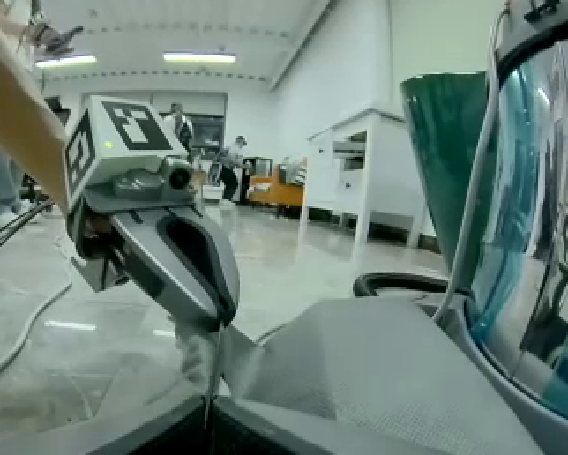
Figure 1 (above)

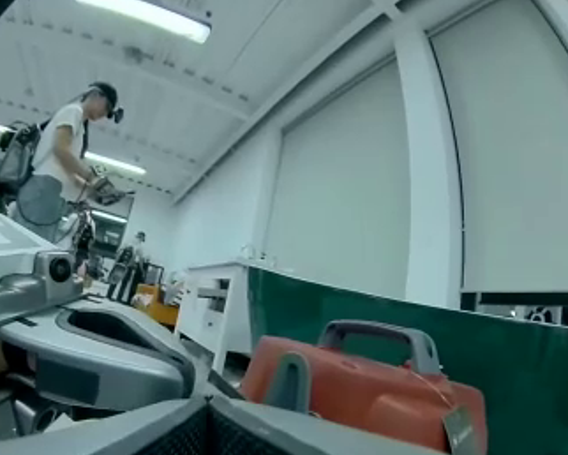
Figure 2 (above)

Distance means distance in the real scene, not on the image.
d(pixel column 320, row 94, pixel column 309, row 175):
835 mm.
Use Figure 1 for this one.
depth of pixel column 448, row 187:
754 mm.
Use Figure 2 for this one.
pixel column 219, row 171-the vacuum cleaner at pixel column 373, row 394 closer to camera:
The vacuum cleaner at pixel column 373, row 394.
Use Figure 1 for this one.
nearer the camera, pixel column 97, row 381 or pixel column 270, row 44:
Pixel column 97, row 381.
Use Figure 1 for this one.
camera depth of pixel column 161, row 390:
191 mm.
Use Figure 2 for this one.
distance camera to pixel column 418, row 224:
1334 mm.
